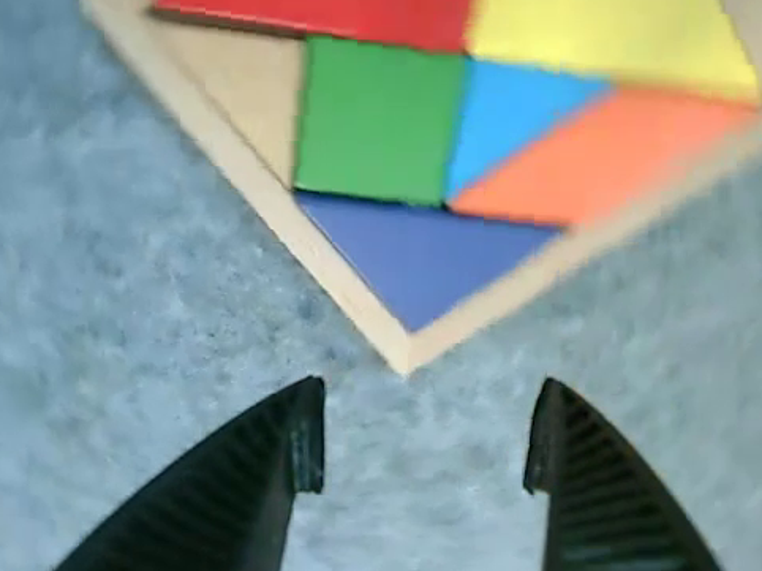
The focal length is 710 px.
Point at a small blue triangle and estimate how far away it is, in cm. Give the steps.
Position in the image: (513, 105)
Edges: (472, 60), (528, 142)
Size in pixels = sqrt((528 - 472)^2 + (142 - 60)^2) = 99 px
Physical size ≈ 2.3 cm
Distance = focal length * physical size / size in pixels = 710 * 2.3 / 99 = 16.5 cm
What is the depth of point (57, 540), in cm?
22.4
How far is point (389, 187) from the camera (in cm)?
17.0
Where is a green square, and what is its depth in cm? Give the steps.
Position in the image: (380, 105)
Edges: (300, 112), (456, 130)
Size in pixels = sqrt((456 - 300)^2 + (130 - 112)^2) = 157 px
Physical size ≈ 3.6 cm
Distance = focal length * physical size / size in pixels = 710 * 3.6 / 157 = 16.3 cm
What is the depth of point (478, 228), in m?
0.18
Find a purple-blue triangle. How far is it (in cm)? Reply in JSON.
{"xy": [422, 258], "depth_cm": 18.1}
